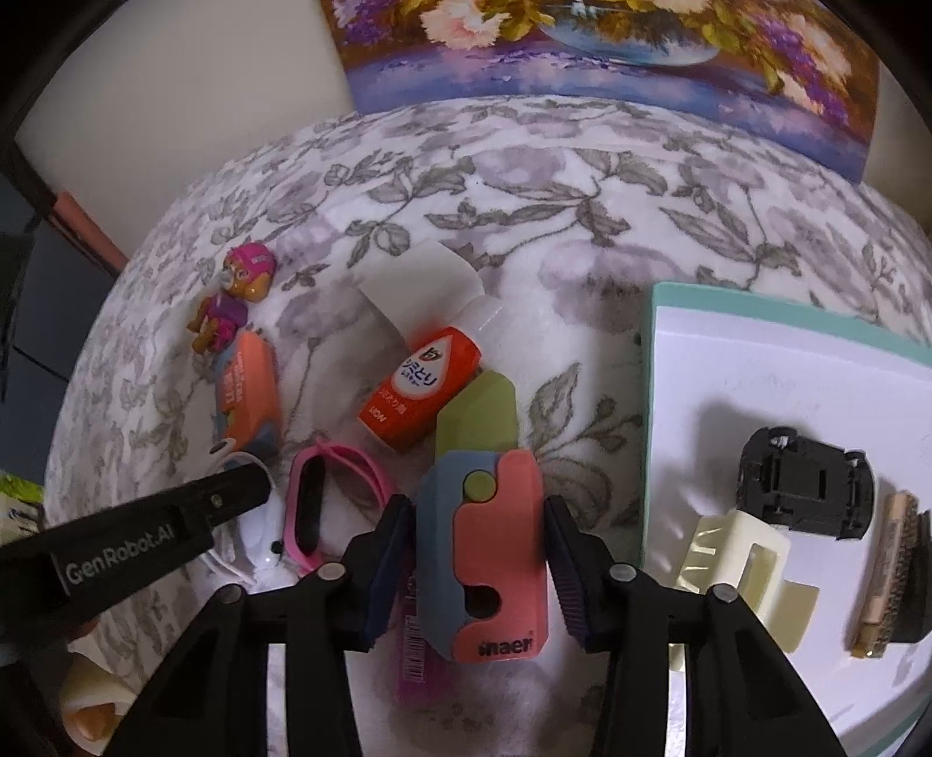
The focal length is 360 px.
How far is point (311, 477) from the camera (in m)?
0.14
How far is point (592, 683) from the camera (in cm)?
9.6
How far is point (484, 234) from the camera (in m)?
0.18
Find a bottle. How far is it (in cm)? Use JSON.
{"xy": [406, 403], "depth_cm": 13.0}
